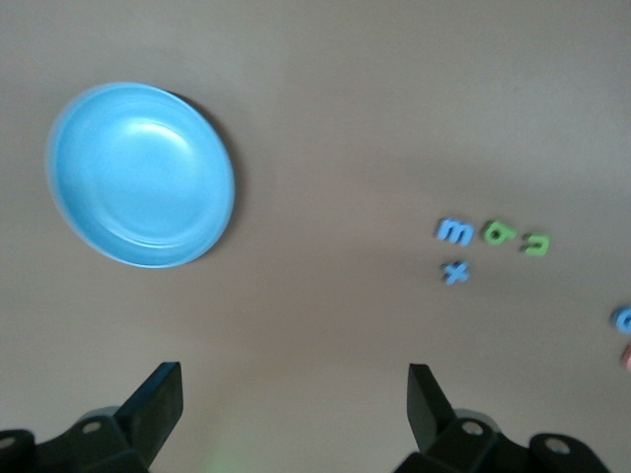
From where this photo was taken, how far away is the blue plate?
16.9 in
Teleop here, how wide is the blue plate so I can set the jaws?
7.9 in
